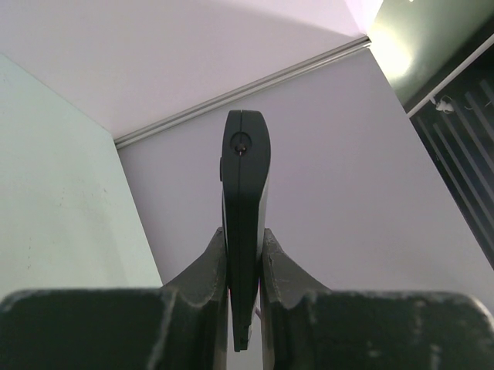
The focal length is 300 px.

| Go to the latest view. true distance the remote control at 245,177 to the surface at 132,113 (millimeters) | 892 |
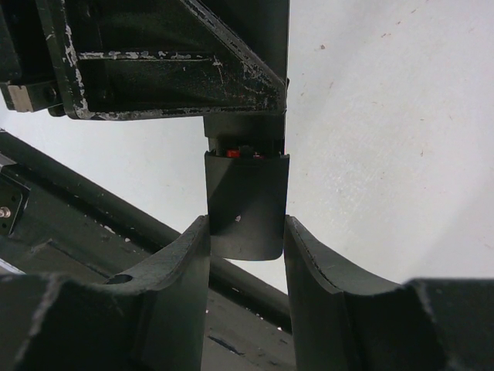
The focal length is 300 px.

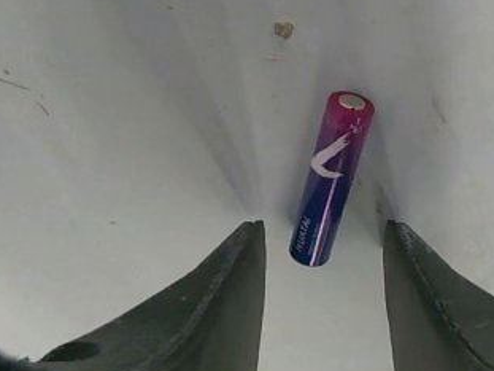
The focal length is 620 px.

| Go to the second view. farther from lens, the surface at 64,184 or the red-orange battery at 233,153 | surface at 64,184 |
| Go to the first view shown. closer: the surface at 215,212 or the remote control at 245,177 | remote control at 245,177 |
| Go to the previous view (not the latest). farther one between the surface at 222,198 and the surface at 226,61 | surface at 222,198 |
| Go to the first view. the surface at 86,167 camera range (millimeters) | 706 |
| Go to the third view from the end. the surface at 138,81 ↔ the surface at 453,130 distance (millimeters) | 2644 |
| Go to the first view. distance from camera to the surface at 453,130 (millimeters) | 2494 |
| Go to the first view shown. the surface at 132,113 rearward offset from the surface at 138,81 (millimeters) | 118 |
